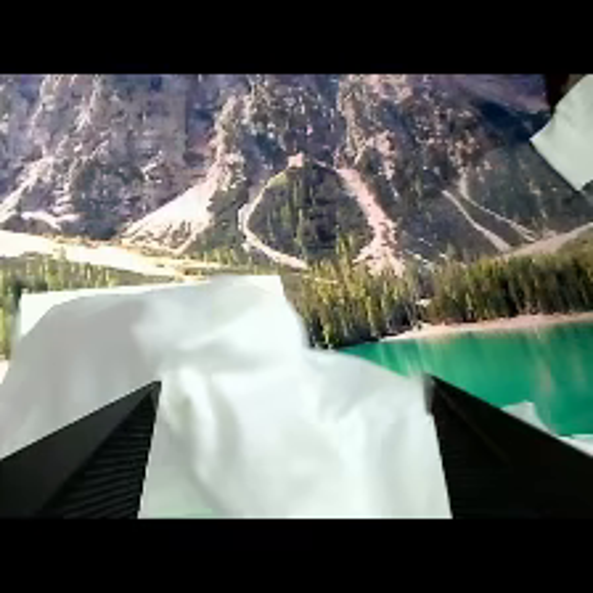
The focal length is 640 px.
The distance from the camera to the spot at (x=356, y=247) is 63 cm.
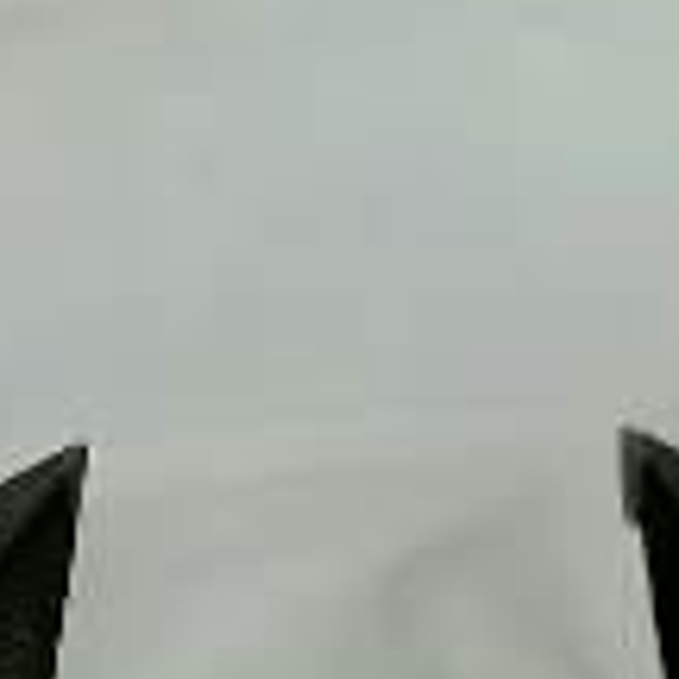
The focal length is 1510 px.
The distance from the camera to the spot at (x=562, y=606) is 31 cm.
